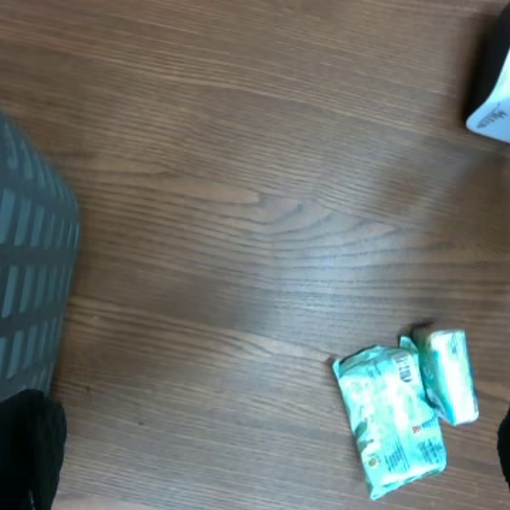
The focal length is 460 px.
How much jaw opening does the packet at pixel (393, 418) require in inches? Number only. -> 2.6
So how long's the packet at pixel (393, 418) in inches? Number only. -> 4.4
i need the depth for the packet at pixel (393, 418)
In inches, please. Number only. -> 15.2
